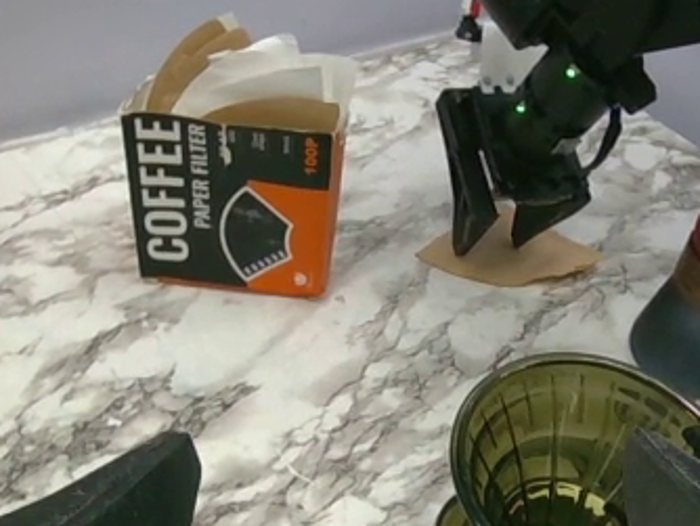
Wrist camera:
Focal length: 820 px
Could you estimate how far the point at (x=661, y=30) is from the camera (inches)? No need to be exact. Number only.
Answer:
18
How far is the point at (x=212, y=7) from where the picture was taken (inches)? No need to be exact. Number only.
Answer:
31
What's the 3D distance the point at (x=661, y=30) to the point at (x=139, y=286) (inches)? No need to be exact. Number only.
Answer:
15
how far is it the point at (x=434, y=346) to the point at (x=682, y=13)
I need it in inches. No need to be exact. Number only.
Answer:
11
